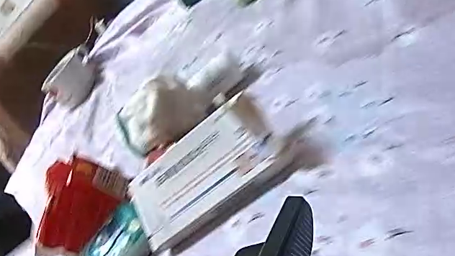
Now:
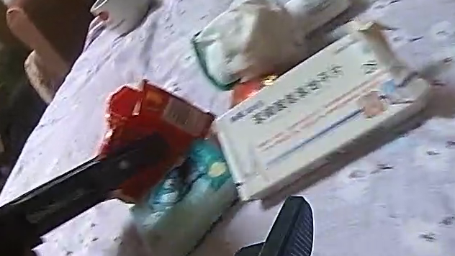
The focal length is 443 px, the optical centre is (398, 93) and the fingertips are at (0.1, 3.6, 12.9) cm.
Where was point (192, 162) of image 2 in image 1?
[116, 221]
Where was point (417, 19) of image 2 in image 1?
[297, 83]
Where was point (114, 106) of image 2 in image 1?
[50, 178]
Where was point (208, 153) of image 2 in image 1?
[127, 212]
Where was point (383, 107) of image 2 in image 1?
[252, 165]
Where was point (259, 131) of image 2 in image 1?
[161, 191]
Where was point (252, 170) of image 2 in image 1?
[159, 225]
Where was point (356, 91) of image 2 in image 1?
[231, 153]
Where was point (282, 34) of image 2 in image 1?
[181, 107]
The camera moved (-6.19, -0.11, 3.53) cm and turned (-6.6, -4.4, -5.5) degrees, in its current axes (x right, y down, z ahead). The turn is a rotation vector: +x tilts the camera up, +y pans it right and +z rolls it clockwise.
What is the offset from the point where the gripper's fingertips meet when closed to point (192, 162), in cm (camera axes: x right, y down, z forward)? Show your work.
Match in image 1: (116, 221)
Lens distortion: too large to triangulate
Estimated depth ≈ 25.7 cm
Right of the camera ≈ -13.0 cm
Down from the camera ≈ 4.4 cm
Offset = (right, down, depth) - fingertips = (-13.0, 4.4, 25.7) - (0.1, 3.6, 12.9) = (-13.1, 0.8, 12.8) cm
Between the fingers? no
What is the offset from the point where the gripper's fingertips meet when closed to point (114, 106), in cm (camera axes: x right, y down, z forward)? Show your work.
Match in image 1: (50, 178)
Lens distortion: too large to triangulate
Estimated depth ≈ 24.2 cm
Right of the camera ≈ -18.2 cm
Down from the camera ≈ 0.8 cm
Offset = (right, down, depth) - fingertips = (-18.2, 0.8, 24.2) - (0.1, 3.6, 12.9) = (-18.3, -2.8, 11.3) cm
Between the fingers? no
